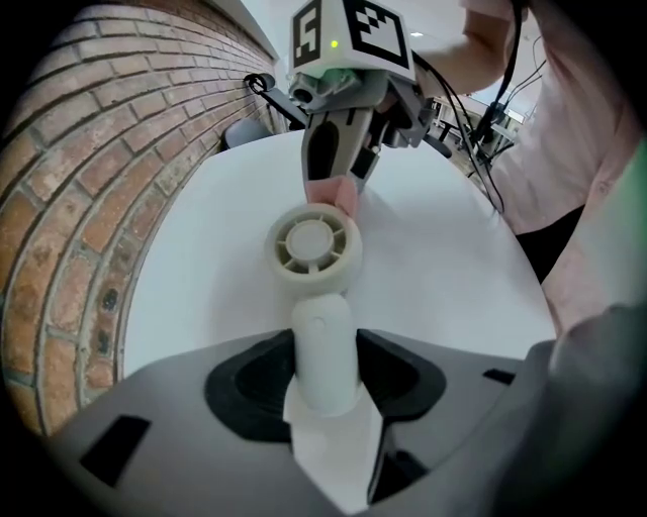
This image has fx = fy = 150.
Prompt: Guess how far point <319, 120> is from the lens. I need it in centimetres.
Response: 11.2

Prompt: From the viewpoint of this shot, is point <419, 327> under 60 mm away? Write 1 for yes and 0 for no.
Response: 0

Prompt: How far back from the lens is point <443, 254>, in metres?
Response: 0.133

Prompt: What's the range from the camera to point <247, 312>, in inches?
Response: 4.9

